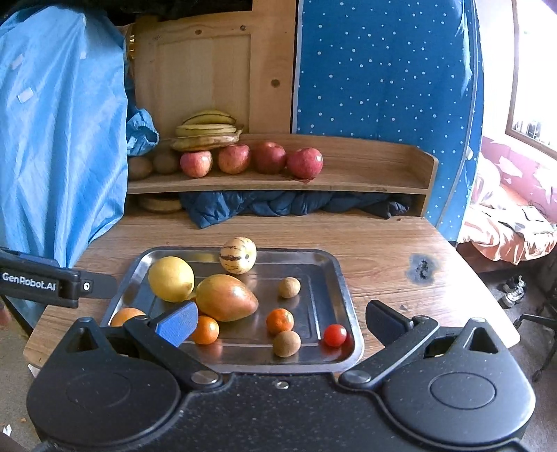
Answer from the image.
Need depth of the table at pixel 383,243 from the camera. (Unit: metres)
Roughly 0.427 metres.
What's the depth of the mango at pixel 226,297 in this frame, in metres?
Roughly 0.258 metres.
Guess how far the blue dotted panel at pixel 383,70 is from the lens. (Unit: metres)
Roughly 0.425 metres.
Which is at a greater distance from the camera, the striped melon at pixel 238,255 or the bed at pixel 505,223?
The bed.
Less than 0.3 metres from the camera: is that where the shelf at pixel 348,181 is? Answer yes or no.
No.
